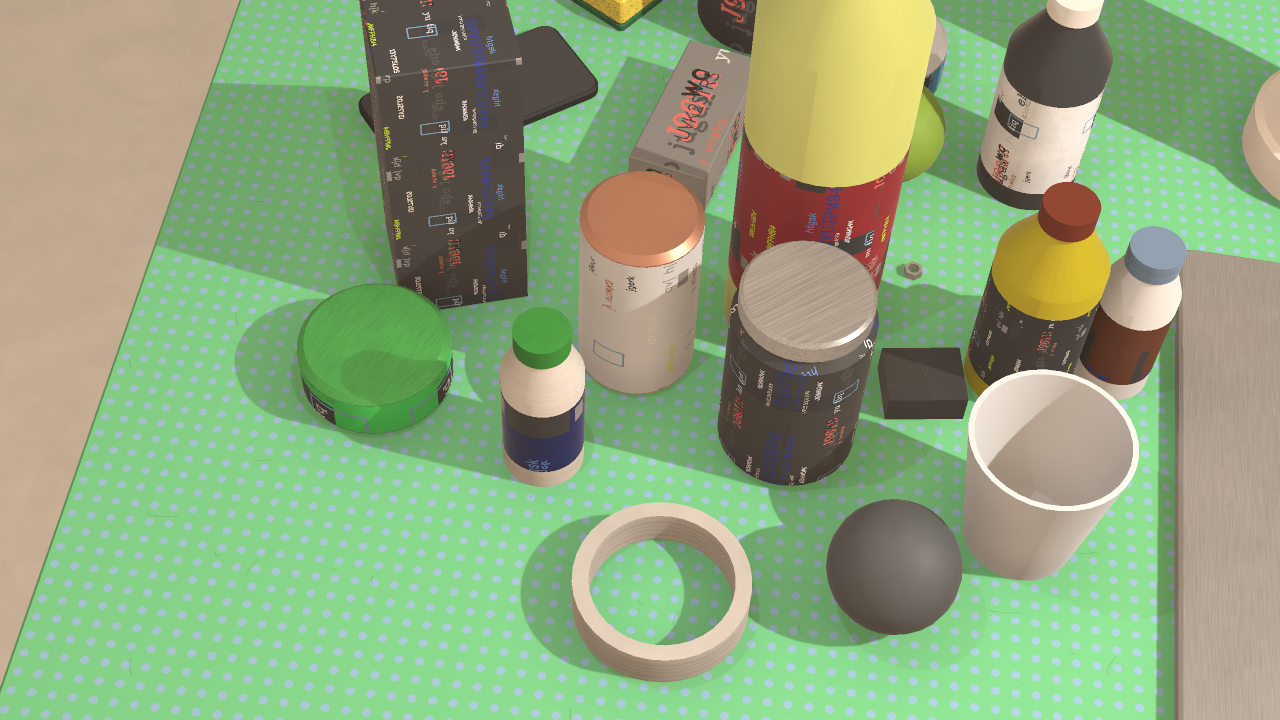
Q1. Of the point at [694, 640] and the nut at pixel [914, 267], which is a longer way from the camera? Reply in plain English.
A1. Of the point at [694, 640] and the nut at pixel [914, 267], the one sitting further away is the nut at pixel [914, 267].

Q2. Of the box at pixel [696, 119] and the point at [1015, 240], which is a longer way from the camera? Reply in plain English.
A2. Of the box at pixel [696, 119] and the point at [1015, 240], the one sitting further away is the box at pixel [696, 119].

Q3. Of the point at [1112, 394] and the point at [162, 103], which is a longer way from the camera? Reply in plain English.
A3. Of the point at [1112, 394] and the point at [162, 103], the one sitting further away is the point at [162, 103].

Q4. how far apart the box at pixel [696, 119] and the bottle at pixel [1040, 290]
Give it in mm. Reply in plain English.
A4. From the box at pixel [696, 119] to the bottle at pixel [1040, 290] it is 262mm.

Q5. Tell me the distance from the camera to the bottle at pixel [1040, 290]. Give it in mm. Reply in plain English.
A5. Relative to the camera, the bottle at pixel [1040, 290] sits at a depth of 976mm.

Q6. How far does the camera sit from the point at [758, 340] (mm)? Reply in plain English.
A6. The estimated depth of the point at [758, 340] from the camera is 935mm.

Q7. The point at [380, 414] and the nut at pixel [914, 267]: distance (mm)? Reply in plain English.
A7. The distance from the point at [380, 414] to the nut at pixel [914, 267] is 333mm.

